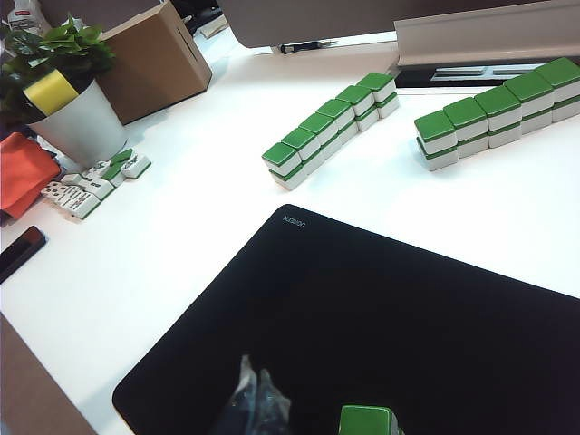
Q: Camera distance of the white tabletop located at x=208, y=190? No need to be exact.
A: Estimated at 62 cm.
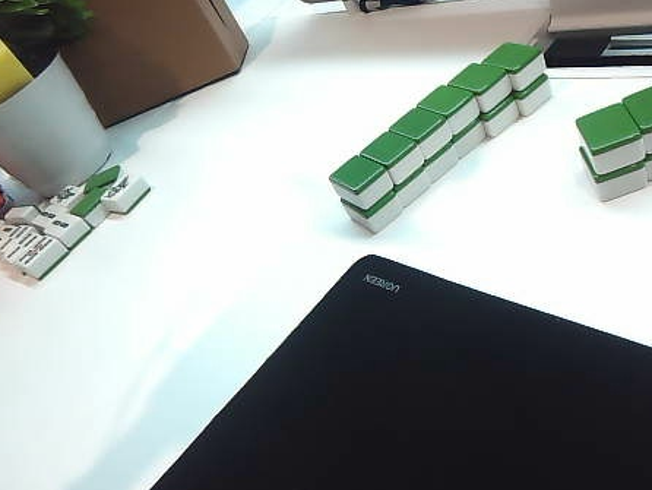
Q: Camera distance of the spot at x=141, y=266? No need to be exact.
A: Estimated at 67 cm.
